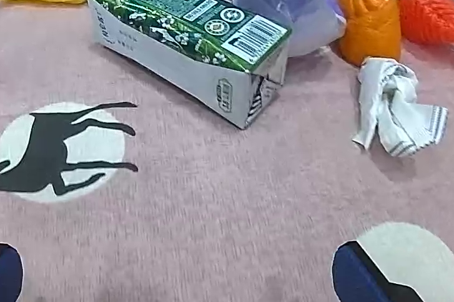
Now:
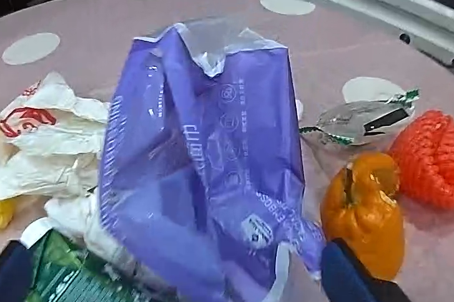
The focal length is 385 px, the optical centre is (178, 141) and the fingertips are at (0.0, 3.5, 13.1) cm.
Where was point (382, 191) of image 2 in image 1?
out of view
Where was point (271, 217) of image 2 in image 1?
out of view
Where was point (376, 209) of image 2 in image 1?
out of view
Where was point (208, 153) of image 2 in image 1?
out of view
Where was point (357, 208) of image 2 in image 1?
out of view
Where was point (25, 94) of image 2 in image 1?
out of view
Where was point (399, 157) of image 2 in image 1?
[401, 2]
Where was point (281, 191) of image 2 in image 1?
out of view
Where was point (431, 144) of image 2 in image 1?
out of view
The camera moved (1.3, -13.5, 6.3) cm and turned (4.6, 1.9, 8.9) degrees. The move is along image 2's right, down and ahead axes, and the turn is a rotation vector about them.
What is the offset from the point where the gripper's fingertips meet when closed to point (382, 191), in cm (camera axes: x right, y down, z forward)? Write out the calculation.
Match in image 1: out of view, so can't triangulate
Depth ≈ 17.8 cm
Right of the camera ≈ 10.5 cm
Down from the camera ≈ 2.6 cm
From the fingertips = (right, down, depth) - fingertips = (10.5, 2.6, 17.8) - (0.0, 3.5, 13.1) = (10.5, -0.9, 4.7) cm
Between the fingers? no
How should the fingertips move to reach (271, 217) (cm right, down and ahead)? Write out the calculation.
Match in image 1: out of view, so can't triangulate
Depth ≈ 18.2 cm
Right of the camera ≈ 4.6 cm
Down from the camera ≈ 3.7 cm
From the fingertips = (right, down, depth) - fingertips = (4.6, 3.7, 18.2) - (0.0, 3.5, 13.1) = (4.6, 0.2, 5.1) cm
Between the fingers? no
